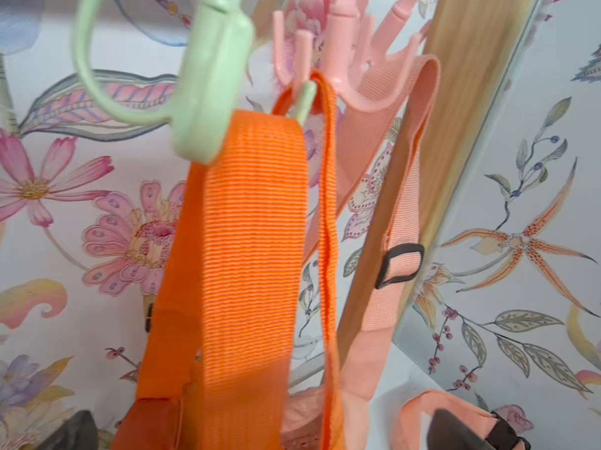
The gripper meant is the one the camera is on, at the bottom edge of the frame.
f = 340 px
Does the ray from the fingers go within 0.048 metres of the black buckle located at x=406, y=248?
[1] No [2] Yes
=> [1] No
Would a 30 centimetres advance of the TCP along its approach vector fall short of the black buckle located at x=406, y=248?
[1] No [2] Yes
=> [1] No
